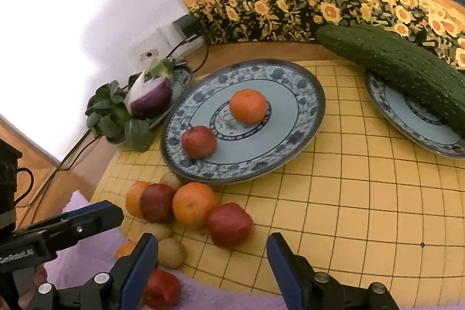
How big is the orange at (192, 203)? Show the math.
Actual span ~ 3.3 cm
Edge pixels: (181, 222), (205, 184)
Span in the image = sqrt((205 - 181)**2 + (222 - 184)**2) = 45 px
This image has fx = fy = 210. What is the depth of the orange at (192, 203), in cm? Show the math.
Depth = focal length * actual span / span in the image = 210 * 3.3 / 45 = 15.4 cm
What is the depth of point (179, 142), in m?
0.221
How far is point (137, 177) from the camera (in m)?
0.242
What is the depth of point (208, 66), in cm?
32.2
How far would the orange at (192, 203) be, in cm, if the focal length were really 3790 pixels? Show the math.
Depth = focal length * actual span / span in the image = 3790 * 3.3 / 45 = 277.9 cm
